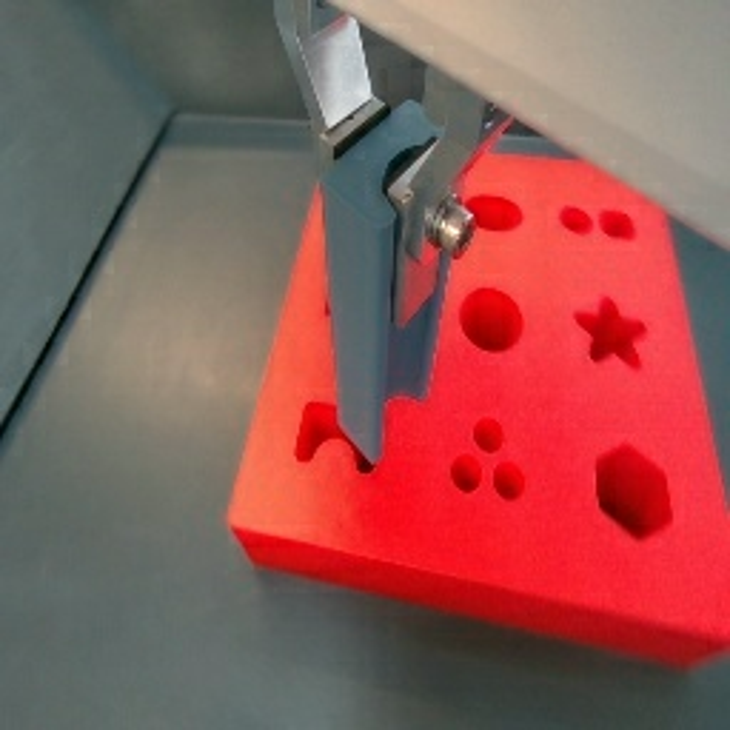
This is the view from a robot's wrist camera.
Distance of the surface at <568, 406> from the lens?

0.226 metres

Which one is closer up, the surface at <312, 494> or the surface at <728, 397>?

The surface at <312, 494>

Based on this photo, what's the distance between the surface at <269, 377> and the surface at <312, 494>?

0.058 metres

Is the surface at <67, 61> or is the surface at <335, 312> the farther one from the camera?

The surface at <67, 61>

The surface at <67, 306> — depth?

0.343 metres

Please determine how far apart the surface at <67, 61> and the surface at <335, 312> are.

0.385 metres

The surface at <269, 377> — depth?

0.246 metres

